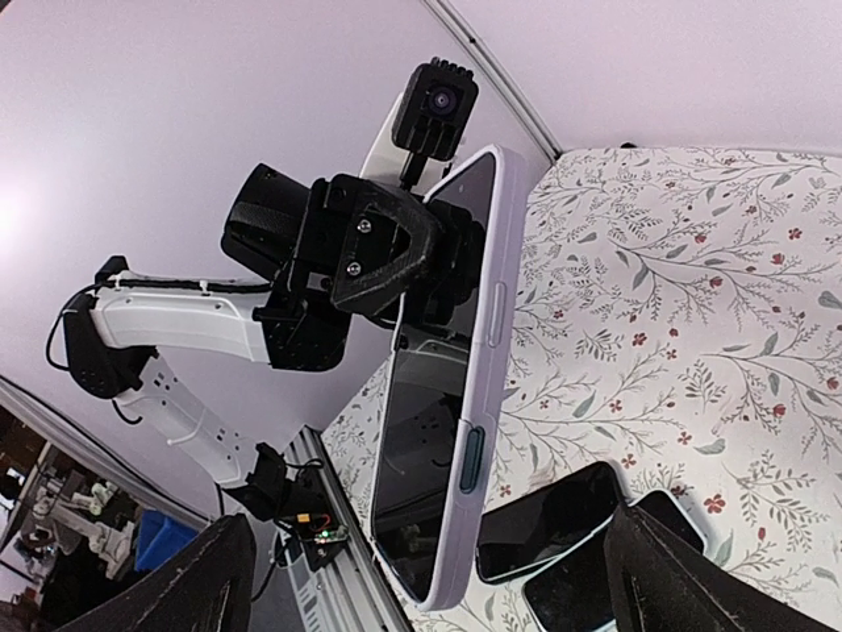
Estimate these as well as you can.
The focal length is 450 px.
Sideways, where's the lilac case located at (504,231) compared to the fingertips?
2.2 cm right or so.

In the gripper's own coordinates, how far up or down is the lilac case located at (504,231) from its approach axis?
It's 5.5 cm up in the gripper's frame.

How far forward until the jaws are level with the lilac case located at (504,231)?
About 6.0 cm.

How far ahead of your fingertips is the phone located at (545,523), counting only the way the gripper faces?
Roughly 18.5 cm.

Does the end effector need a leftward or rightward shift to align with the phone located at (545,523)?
Right, judging by the image.

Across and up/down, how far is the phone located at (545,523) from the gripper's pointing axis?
Shift 10.9 cm right and 23.6 cm down.

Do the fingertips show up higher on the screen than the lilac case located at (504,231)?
No.

